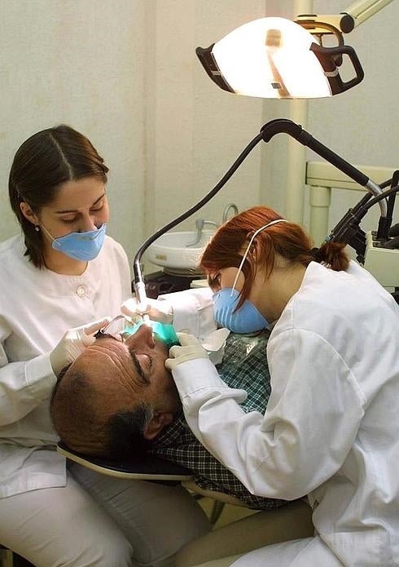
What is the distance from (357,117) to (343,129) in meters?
0.07

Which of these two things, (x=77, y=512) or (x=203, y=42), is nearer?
(x=77, y=512)

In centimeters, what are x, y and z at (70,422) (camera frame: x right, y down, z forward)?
(-25, 27, 148)

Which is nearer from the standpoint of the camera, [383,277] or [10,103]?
[383,277]

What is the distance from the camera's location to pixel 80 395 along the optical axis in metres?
1.47

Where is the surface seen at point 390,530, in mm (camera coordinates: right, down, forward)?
(337, 436, 1341)

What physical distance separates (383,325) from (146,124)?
5.87ft

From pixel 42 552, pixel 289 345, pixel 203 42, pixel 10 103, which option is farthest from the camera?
pixel 203 42

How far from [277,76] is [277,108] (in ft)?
4.57

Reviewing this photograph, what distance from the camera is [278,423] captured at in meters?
1.33

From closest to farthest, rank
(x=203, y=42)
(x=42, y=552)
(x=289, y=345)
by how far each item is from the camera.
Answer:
(x=289, y=345)
(x=42, y=552)
(x=203, y=42)

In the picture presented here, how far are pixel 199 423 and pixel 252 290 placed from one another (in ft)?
1.16

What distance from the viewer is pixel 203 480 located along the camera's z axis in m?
1.49

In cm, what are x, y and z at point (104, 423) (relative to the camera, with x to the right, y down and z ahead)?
(-18, 27, 147)

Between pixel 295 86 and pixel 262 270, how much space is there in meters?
0.44

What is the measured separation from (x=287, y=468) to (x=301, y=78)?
2.88 ft

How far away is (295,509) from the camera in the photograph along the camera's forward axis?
1.53 metres

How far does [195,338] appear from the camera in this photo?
5.24 feet

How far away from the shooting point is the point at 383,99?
299 centimetres

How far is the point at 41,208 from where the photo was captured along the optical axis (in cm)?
178

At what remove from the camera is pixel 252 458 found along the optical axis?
135 cm

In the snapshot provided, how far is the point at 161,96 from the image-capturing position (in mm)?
2941

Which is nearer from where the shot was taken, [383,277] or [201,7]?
[383,277]
